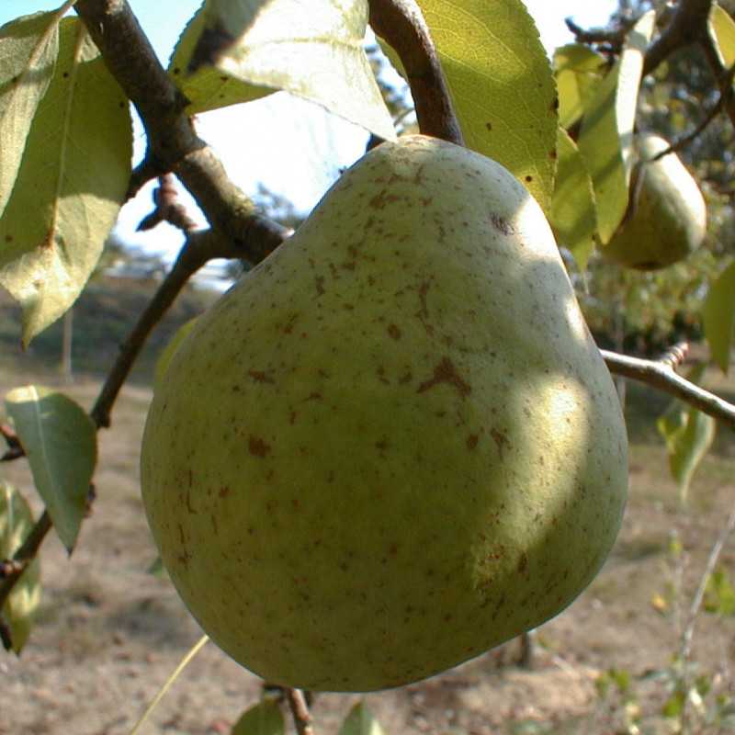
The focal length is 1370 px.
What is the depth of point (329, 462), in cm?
22.4
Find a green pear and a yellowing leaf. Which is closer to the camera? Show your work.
Green pear: at (390, 434), depth ~ 22.4 cm
Yellowing leaf: at (615, 130), depth ~ 36.0 cm
Depths: 22.4 < 36.0
Answer: green pear
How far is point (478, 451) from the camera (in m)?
0.228
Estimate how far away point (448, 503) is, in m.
0.225
